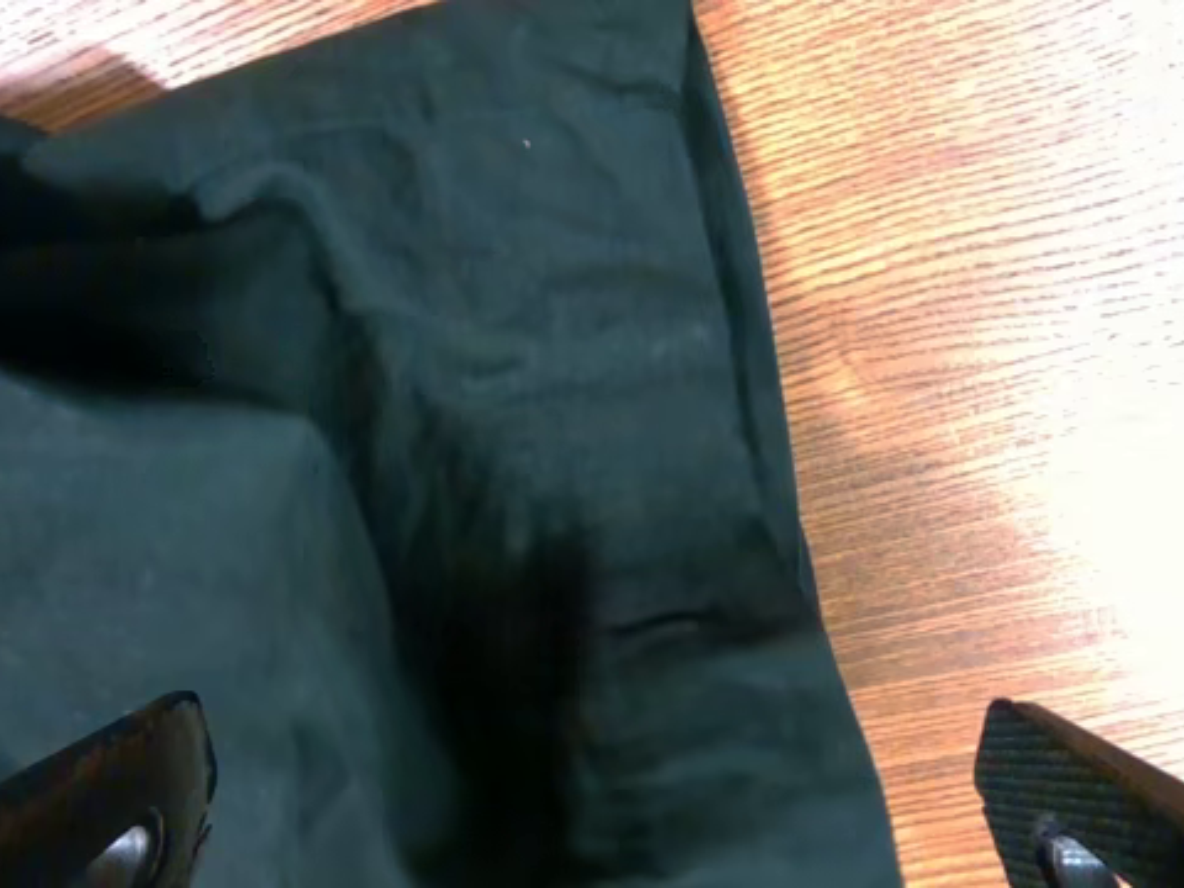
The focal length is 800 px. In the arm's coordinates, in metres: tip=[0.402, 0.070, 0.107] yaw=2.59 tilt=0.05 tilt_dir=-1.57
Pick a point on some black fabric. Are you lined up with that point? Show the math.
Black fabric: pixel (309, 440)
Spot straight below the gripper: (624, 420)
Gap right in the image ≈ -0.078 m
Gap up in the image ≈ -0.007 m
Image right, in the arm's axes = (cos(yaw), sin(yaw)) = (cos(2.59), sin(2.59)) = (-0.852, 0.524)
Image up, in the arm's axes = (-sin(yaw), cos(yaw)) = (-0.524, -0.852)
Move = gap right * image right + gap up * image up = -0.078 * (-0.852, 0.524) + (-0.007) * (-0.524, -0.852) = (0.070, -0.035) m
Target = tip + move = (0.402, 0.070) + (0.070, -0.035) = (0.472, 0.035) m
Distance to move = sqrt(0.070^2 + (-0.035)^2) = 0.078 m
Lined up (within 0.02 m)? 0.078 >= 0.02, so no
